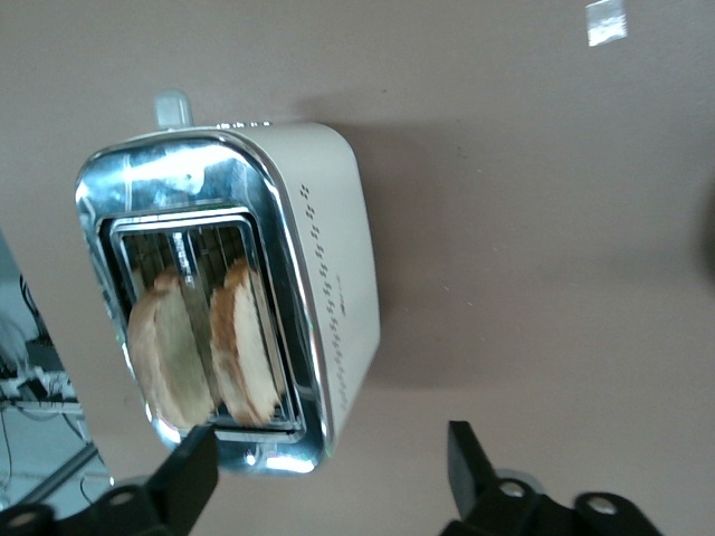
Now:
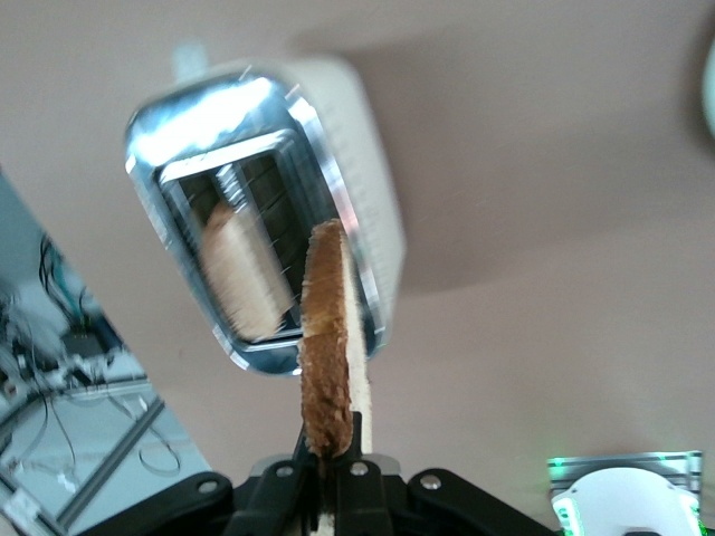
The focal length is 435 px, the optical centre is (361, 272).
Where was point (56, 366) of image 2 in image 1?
[14, 375]
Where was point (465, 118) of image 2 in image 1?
[462, 214]
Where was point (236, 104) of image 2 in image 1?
[197, 170]
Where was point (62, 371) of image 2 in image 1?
[19, 380]
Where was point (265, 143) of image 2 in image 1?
[223, 216]
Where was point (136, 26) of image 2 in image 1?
[141, 64]
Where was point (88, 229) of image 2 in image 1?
[53, 254]
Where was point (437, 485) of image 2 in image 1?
on the gripper
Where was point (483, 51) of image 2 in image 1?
[490, 150]
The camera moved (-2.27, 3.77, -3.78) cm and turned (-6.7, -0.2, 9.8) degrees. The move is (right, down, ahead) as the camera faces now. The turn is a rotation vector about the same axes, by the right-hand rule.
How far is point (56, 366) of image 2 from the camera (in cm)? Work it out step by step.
In image 1: (14, 375)
Lens distortion: small
Corrected for the turn = (14, 375) rotated by (6.7, 0.2, -9.8) degrees = (44, 378)
Shift in x = 44 - 56 = -12 px
Pixels from centre = 44 - 361 = -317 px
Depth = (focal length × move right - pixels from centre × move ahead) / shift = (435 × (-2.27) - (-317) × (-3.78)) / (-12) = (-987.45 - 1198.26) / (-12) = -2185.71 / (-12) = 182.1 cm
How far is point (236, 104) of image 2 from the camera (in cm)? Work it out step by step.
In image 1: (197, 170)
Lens distortion: small
Corrected for the turn = (197, 170) rotated by (6.7, 0.2, -9.8) degrees = (174, 146)
Shift in x = 174 - 236 = -62 px
Pixels from centre = 174 - 361 = -187 px
Depth = (focal length × move right - pixels from centre × move ahead) / shift = (435 × (-2.27) - (-187) × (-3.78)) / (-62) = (-987.45 - 706.86) / (-62) = -1694.31 / (-62) = 27.3 cm
